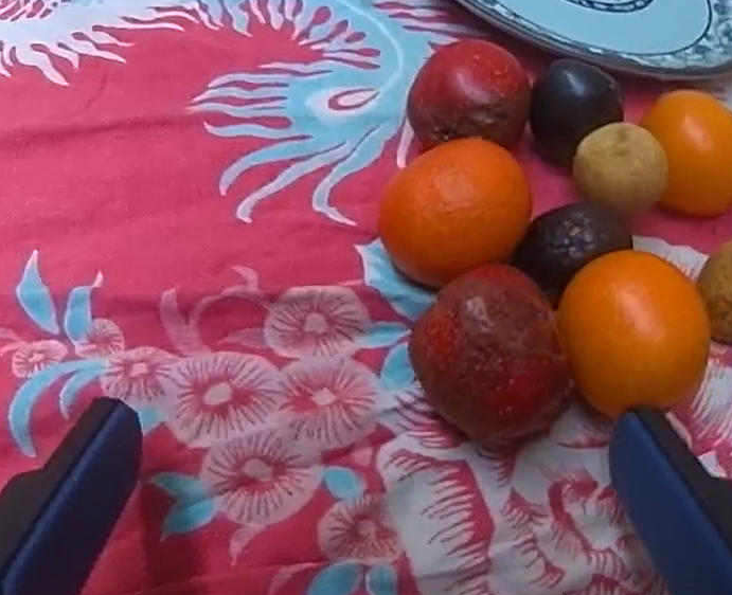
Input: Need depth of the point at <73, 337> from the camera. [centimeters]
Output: Approximately 13.7 centimeters.
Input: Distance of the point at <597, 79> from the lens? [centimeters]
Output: It's 15.1 centimeters away.
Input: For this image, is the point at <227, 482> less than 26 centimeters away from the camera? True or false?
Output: true
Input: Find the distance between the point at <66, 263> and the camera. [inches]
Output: Roughly 5.8 inches.
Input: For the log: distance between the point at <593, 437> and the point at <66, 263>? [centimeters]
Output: Looks like 12.9 centimeters.
